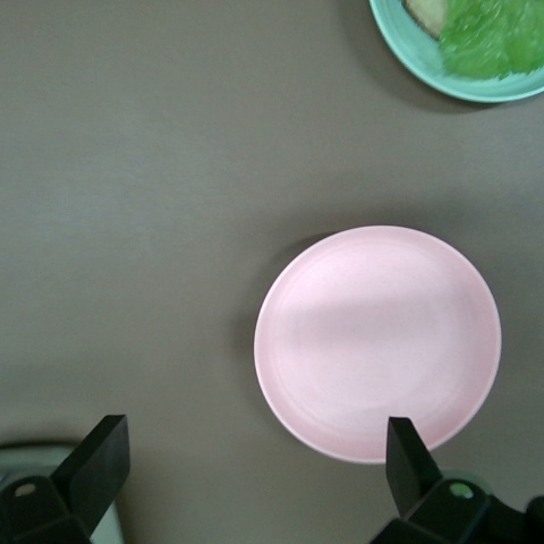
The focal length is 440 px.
Prompt: gripper axis vs the pink plate at pixel (377,328): inside 4 cm? (yes/no)
Response: No.

Prompt: What is the depth value of the pink plate at pixel (377,328) in cm? Digits only.
Response: 37.7

